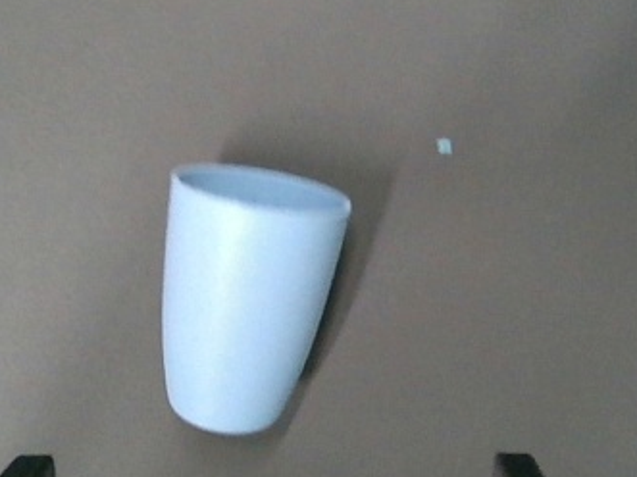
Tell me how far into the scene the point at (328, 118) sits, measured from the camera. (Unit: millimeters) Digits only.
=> 355
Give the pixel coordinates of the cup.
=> (247, 304)
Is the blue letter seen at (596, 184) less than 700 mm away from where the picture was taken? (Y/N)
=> blue letter not visible
